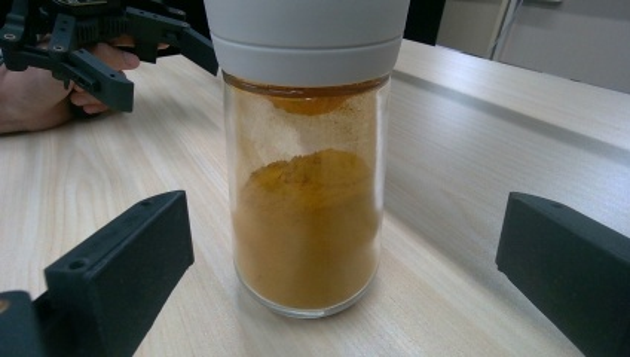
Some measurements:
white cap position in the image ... (308, 29)
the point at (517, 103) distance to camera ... 15.1 inches
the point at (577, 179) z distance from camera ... 10.1 inches
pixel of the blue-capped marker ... Not in view
